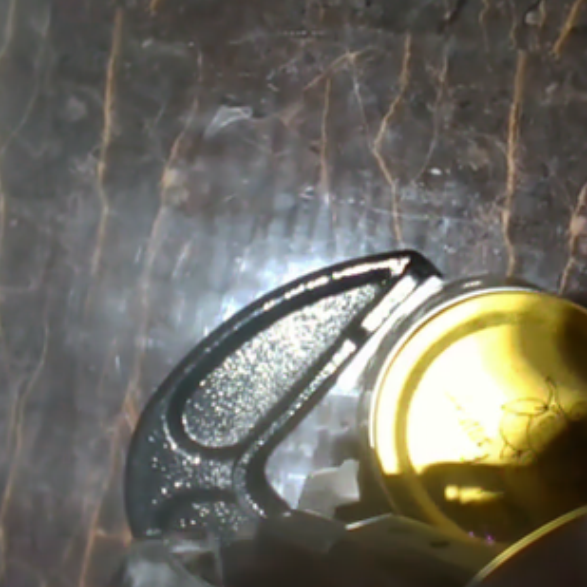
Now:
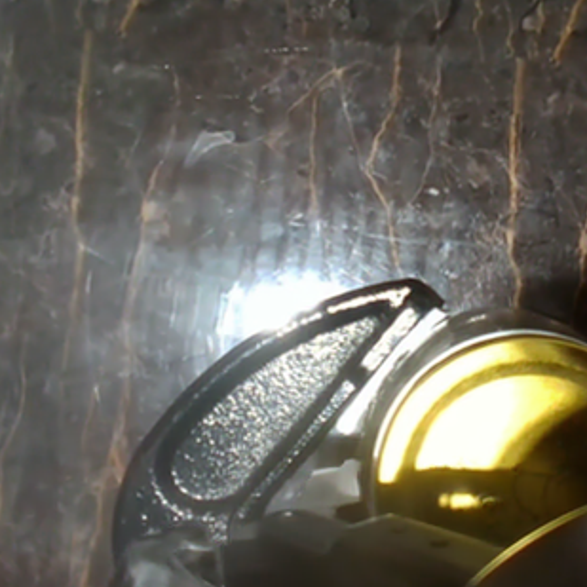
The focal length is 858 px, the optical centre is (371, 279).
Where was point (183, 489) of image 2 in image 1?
[192, 436]
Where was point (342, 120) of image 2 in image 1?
[354, 101]
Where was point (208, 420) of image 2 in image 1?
[217, 373]
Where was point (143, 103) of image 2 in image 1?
[168, 77]
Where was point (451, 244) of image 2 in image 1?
[450, 221]
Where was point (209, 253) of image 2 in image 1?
[224, 220]
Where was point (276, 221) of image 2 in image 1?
[288, 193]
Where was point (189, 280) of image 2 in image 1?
[204, 244]
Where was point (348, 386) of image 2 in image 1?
[349, 346]
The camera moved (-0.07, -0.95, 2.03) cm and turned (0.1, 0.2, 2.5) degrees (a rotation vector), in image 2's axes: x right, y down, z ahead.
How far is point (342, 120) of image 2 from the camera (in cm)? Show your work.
Match in image 1: (354, 101)
Lens distortion: small
Corrected for the turn = (354, 101) rotated by (-0.1, -0.2, -2.5) degrees = (343, 104)
Parallax in y = 104 - 120 = -16 px
Pixels from centre = 104 - 279 = -175 px
Depth = (focal length * move down - pixels from centre * move ahead) / parallax = (858 * (-0.95) - (-175) * 2.03) / (-16) = (-815.1 - (-355.25)) / (-16) = -459.85 / (-16) = 28.7 cm
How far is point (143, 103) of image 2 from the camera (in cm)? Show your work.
Match in image 1: (168, 77)
Lens distortion: small
Corrected for the turn = (168, 77) rotated by (-0.1, -0.2, -2.5) degrees = (156, 88)
Parallax in y = 88 - 103 = -15 px
Pixels from centre = 88 - 279 = -191 px
Depth = (focal length * move down - pixels from centre * move ahead) / parallax = (858 * (-0.95) - (-191) * 2.03) / (-15) = (-815.1 - (-387.73)) / (-15) = -427.37 / (-15) = 28.5 cm
